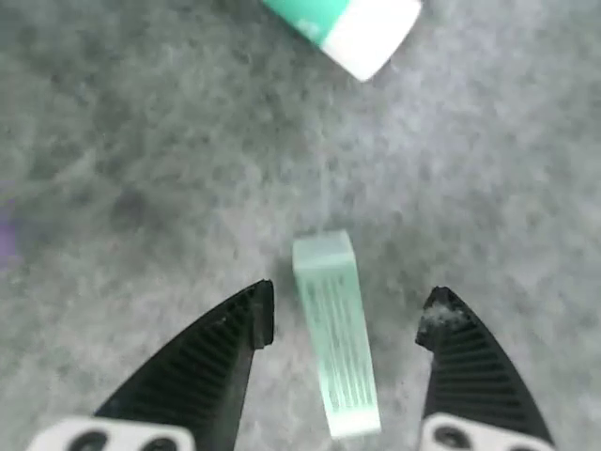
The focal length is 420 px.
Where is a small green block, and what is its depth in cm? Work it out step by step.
Position in the image: (337, 377)
Endpoints: (311, 339), (367, 329)
Size in the image = √((367 − 311)² + (339 − 329)²) = 57 px
Physical size ≈ 1.6 cm
Distance from the camera = focal length × physical size / size in the image = 420 × 1.6 / 57 = 11.8 cm
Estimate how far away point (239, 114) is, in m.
0.11
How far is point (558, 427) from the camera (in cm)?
14.6
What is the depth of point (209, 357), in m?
0.10
